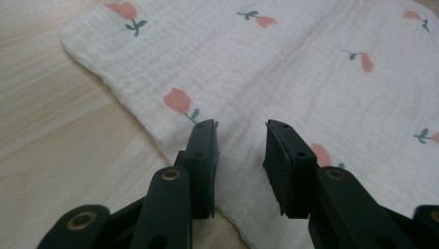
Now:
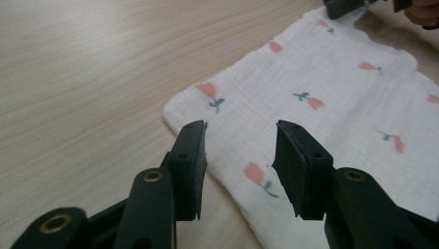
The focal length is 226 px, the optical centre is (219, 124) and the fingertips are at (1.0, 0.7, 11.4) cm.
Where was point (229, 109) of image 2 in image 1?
[152, 31]
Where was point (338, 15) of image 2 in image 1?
out of view
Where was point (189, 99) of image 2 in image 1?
[96, 20]
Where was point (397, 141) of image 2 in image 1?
[365, 60]
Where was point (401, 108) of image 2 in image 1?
[372, 25]
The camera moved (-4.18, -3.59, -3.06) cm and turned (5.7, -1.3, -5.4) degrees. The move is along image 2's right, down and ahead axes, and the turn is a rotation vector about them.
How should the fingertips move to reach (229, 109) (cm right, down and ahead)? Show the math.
Match in image 1: (152, 31)
Lens distortion: small
With the camera's turn undone = (152, 31) rotated by (-5.7, 1.3, 5.4) degrees = (167, 51)
Shift in x = 167 - 229 = -62 px
Pixels from centre = 167 - 219 = -52 px
Depth = (focal length * move right - pixels from centre * move ahead) / shift = (226 * (-4.18) - (-52) * (-3.06)) / (-62) = (-944.68 - 159.12) / (-62) = -1103.8 / (-62) = 17.8 cm
Right of the camera = (x - centre x) * depth / focal length = (229 - 219) * 17.8 / 226 = 0.8 cm
Down from the camera = (y - centre y) * depth / focal length = (109 - 124) * 17.8 / 226 = -1.2 cm
From the fingertips = (right, down, depth) - fingertips = (0.8, -1.2, 17.8) - (1.0, 0.7, 11.4) = (-0.2, -1.9, 6.4) cm
Between the fingers? no
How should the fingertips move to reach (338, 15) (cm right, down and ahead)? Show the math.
Match in image 1: out of view, so can't triangulate
Estimated depth ~ 28.3 cm
Right of the camera ~ 15.0 cm
Down from the camera ~ -13.9 cm
From the fingertips = (right, down, depth) - fingertips = (15.0, -13.9, 28.3) - (1.0, 0.7, 11.4) = (14.0, -14.6, 16.9) cm
Between the fingers? no
